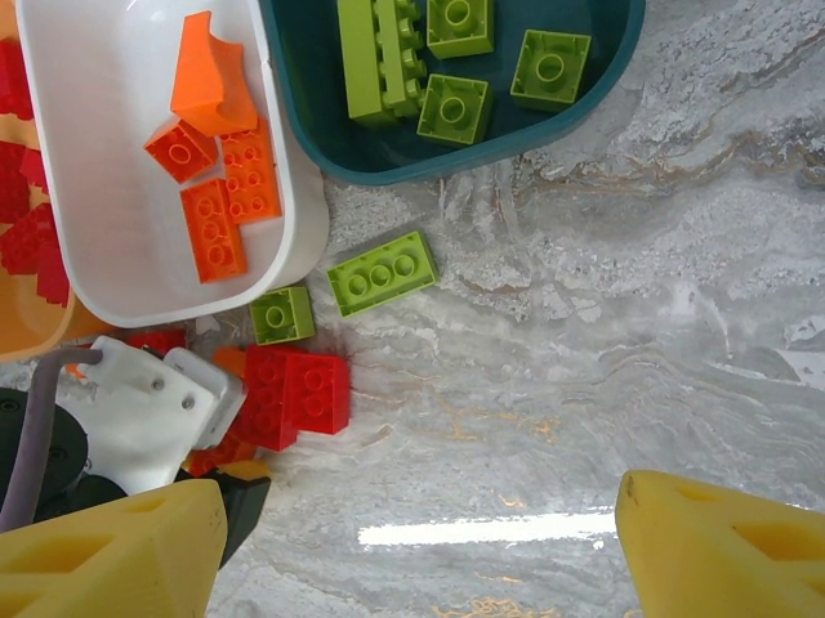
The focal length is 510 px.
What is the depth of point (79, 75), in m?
0.324
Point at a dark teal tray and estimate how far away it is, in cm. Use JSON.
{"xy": [359, 155], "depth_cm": 28.6}
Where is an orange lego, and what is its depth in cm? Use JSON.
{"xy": [210, 95], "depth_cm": 28.1}
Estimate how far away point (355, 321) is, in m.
0.315
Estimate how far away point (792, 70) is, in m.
0.229
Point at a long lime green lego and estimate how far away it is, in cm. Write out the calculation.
Position in the image: (396, 269)
Edge pixels: (372, 250), (391, 298)
Size in pixels = √((391 - 372)² + (298 - 250)²) = 52 px
Physical size ≈ 3.1 cm
Distance from the camera = focal length · physical size / size in pixels = 510 · 3.1 / 52 = 30.4 cm
